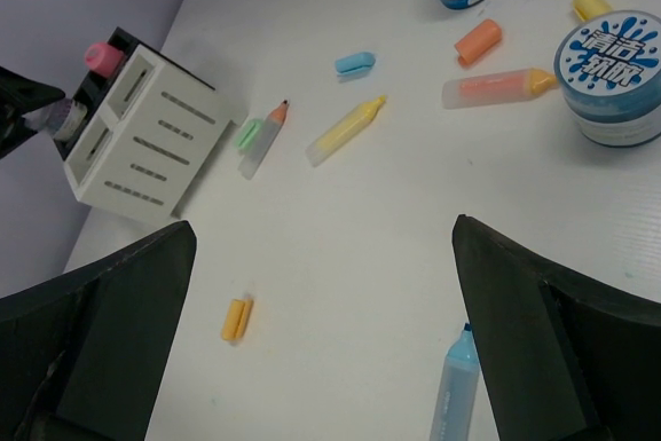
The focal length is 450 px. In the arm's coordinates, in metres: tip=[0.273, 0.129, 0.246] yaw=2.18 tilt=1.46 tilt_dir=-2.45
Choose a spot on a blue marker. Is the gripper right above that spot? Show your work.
Blue marker: pixel (457, 390)
Spot straight below the gripper: (526, 338)
Offset right in the image ≈ -0.049 m
Offset up in the image ≈ -0.028 m
Image right, in the arm's axes = (cos(yaw), sin(yaw)) = (cos(2.18), sin(2.18)) = (-0.572, 0.820)
Image up, in the arm's axes = (-sin(yaw), cos(yaw)) = (-0.820, -0.572)
Move = offset right × image right + offset up × image up = -0.049 × (-0.572, 0.820) + (-0.028) × (-0.820, -0.572) = (0.051, -0.024) m
Goal = tip + move = (0.273, 0.129) + (0.051, -0.024) = (0.324, 0.105) m
Distance to move = √(0.051² + (-0.024)²) = 0.056 m
Lined up (within 0.02 m)? 0.056 ≥ 0.02, so no
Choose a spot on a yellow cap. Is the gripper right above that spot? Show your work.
Yellow cap: pixel (590, 5)
Spot straight below the gripper: (526, 338)
Offset right in the image ≈ 0.109 m
Offset up in the image ≈ 0.226 m
Image right, in the arm's axes = (cos(yaw), sin(yaw)) = (cos(2.18), sin(2.18)) = (-0.572, 0.820)
Image up, in the arm's axes = (-sin(yaw), cos(yaw)) = (-0.820, -0.572)
Move = offset right × image right + offset up × image up = 0.109 × (-0.572, 0.820) + 0.226 × (-0.820, -0.572) = (-0.248, -0.040) m
Goal = tip + move = (0.273, 0.129) + (-0.248, -0.040) = (0.025, 0.089) m
Distance to move = √((-0.248)² + (-0.040)²) = 0.251 m
Lined up (within 0.02 m)? 0.251 ≥ 0.02, so no
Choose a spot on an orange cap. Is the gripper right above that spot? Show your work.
Orange cap: pixel (486, 34)
Spot straight below the gripper: (526, 338)
Offset right in the image ≈ 0.029 m (measured in the arm's xy plane; from this camera angle, the point appears left of the landing spot)
Offset up in the image ≈ 0.248 m
Image right, in the arm's axes = (cos(yaw), sin(yaw)) = (cos(2.18), sin(2.18)) = (-0.572, 0.820)
Image up, in the arm's axes = (-sin(yaw), cos(yaw)) = (-0.820, -0.572)
Move = offset right × image right + offset up × image up = 0.029 × (-0.572, 0.820) + 0.248 × (-0.820, -0.572) = (-0.220, -0.118) m
Goal = tip + move = (0.273, 0.129) + (-0.220, -0.118) = (0.053, 0.011) m
Distance to move = √((-0.220)² + (-0.118)²) = 0.250 m
Lined up (within 0.02 m)? 0.250 ≥ 0.02, so no
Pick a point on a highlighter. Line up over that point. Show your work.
Highlighter: pixel (357, 119)
Spot straight below the gripper: (526, 338)
Offset right in the image ≈ -0.114 m
Offset up in the image ≈ 0.225 m
Image right, in the arm's axes = (cos(yaw), sin(yaw)) = (cos(2.18), sin(2.18)) = (-0.572, 0.820)
Image up, in the arm's axes = (-sin(yaw), cos(yaw)) = (-0.820, -0.572)
Move = offset right × image right + offset up × image up = -0.114 × (-0.572, 0.820) + 0.225 × (-0.820, -0.572) = (-0.119, -0.222) m
Goal = tip + move = (0.273, 0.129) + (-0.119, -0.222) = (0.154, -0.093) m
Distance to move = √((-0.119)² + (-0.222)²) = 0.252 m
Lined up before moving (within 0.02 m)? 0.252 ≥ 0.02, so no
